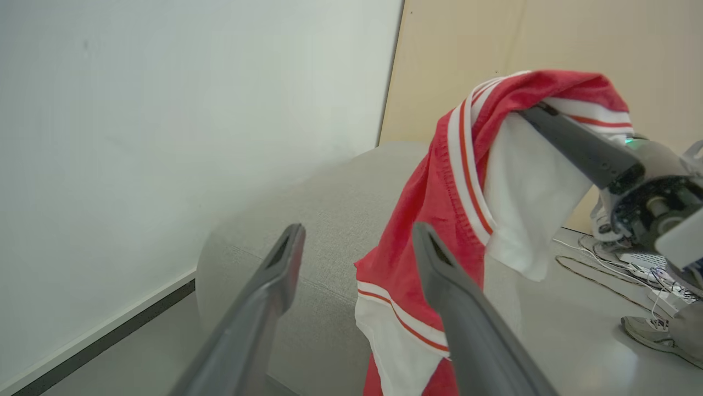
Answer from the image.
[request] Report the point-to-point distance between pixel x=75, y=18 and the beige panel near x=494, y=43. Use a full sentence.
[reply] The real-world distance between pixel x=75, y=18 and the beige panel near x=494, y=43 is approximately 137.3 centimetres.
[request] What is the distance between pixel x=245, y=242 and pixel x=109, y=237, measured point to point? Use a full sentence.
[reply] The segment joining pixel x=245, y=242 and pixel x=109, y=237 has a length of 30.7 centimetres.
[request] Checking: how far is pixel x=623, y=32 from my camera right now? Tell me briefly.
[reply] From the lens, pixel x=623, y=32 is about 94.5 centimetres away.
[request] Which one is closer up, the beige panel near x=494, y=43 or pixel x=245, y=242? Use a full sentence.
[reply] Of the beige panel near x=494, y=43 and pixel x=245, y=242, the shallower in depth is pixel x=245, y=242.
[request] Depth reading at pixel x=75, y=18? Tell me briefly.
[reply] The range from the camera to pixel x=75, y=18 is 37.3 centimetres.
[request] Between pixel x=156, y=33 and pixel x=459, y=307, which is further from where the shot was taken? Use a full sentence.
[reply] Of the two, pixel x=459, y=307 and pixel x=156, y=33, the farther is pixel x=156, y=33.
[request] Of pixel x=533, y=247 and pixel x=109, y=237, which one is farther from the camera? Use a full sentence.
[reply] In terms of distance to the camera, between pixel x=109, y=237 and pixel x=533, y=247 the larger belongs to pixel x=109, y=237.
